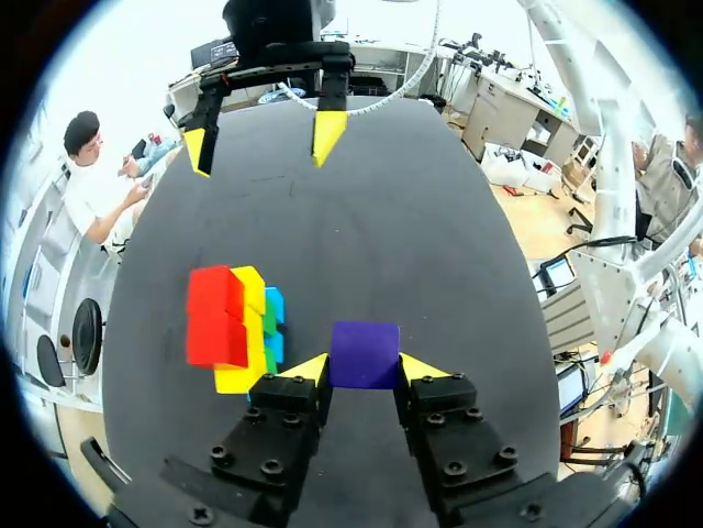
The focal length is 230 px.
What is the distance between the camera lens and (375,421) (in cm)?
18.9

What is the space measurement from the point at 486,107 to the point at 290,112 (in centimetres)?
173.7

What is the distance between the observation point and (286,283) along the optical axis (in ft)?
0.830

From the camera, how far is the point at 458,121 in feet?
6.514

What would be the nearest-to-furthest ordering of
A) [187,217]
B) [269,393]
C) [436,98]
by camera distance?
[269,393], [187,217], [436,98]

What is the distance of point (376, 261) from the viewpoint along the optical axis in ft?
0.894

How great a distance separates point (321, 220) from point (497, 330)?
0.262m

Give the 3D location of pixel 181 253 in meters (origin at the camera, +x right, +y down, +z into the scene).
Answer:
(-0.263, -0.023, 0.262)

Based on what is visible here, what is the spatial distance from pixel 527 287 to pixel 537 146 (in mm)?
2188

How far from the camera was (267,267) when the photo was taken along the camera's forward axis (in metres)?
0.261

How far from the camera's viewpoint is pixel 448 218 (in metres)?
0.313

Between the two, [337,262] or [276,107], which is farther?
[276,107]

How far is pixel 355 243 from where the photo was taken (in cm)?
28.3

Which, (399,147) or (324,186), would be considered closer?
(324,186)

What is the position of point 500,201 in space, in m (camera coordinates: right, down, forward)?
(1.041, -0.508, 1.469)

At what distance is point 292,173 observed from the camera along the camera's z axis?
341 mm

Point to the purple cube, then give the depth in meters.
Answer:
[365,354], 0.099 meters

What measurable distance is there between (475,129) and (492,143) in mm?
230
